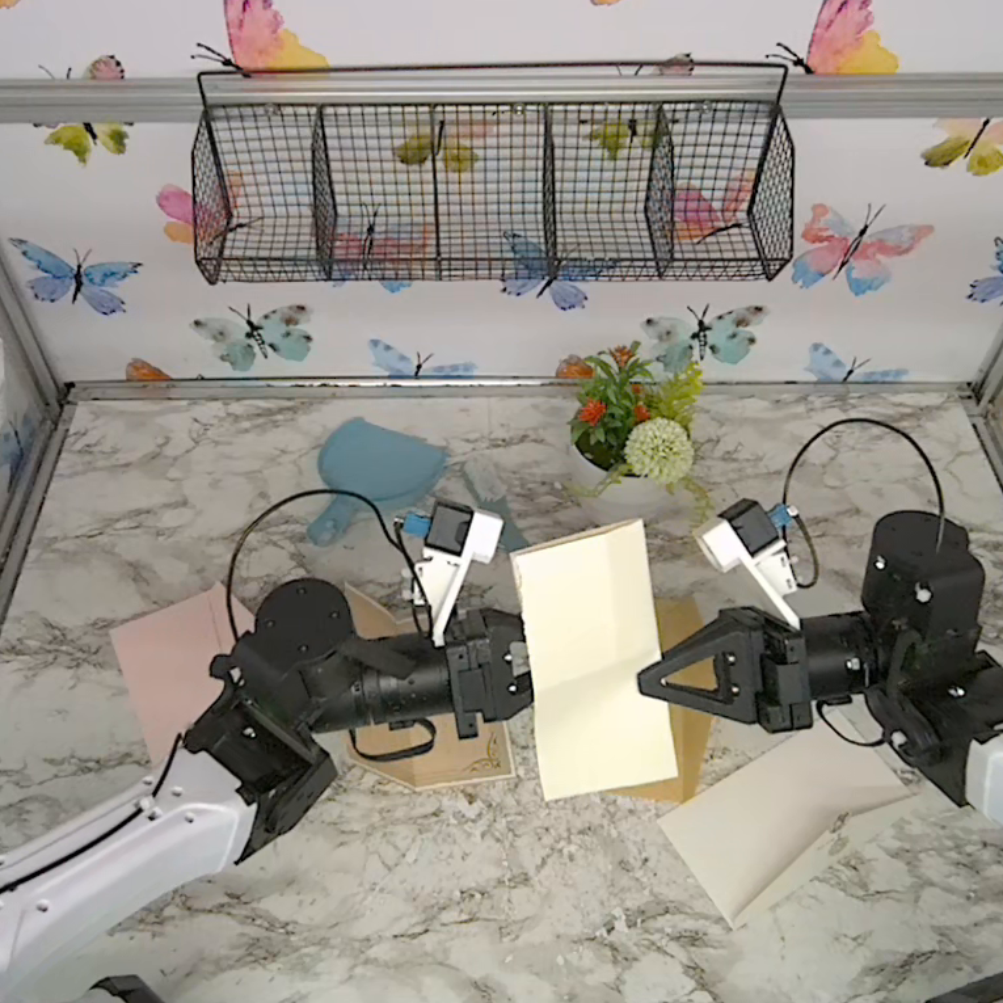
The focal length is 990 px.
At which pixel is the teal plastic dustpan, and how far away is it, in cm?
(365, 462), 116.6 cm
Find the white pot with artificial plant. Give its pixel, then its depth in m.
(632, 432), 0.980 m
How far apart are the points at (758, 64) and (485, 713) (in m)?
0.676
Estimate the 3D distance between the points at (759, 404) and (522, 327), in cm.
31.1
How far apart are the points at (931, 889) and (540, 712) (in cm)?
45.1
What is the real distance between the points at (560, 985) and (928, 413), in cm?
81.0
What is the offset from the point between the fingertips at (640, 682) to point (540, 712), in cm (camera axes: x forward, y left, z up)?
-1.9, 7.0, -1.7
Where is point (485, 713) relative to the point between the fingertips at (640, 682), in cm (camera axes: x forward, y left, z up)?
-3.1, 10.7, -1.4
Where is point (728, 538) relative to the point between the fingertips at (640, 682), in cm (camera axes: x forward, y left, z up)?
-2.0, -5.5, 10.0
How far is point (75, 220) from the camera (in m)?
1.070
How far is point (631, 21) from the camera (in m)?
0.926
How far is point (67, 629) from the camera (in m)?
1.020
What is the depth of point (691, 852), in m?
0.873
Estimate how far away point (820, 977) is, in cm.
81.3
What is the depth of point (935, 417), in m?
1.218
